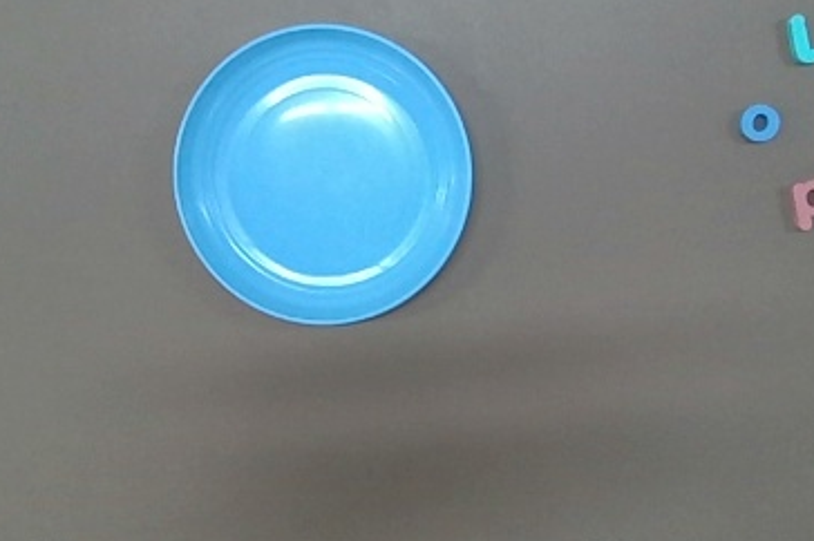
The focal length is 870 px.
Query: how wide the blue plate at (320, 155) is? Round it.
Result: Roughly 8 in.
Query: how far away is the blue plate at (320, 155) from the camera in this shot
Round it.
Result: Roughly 23 in.
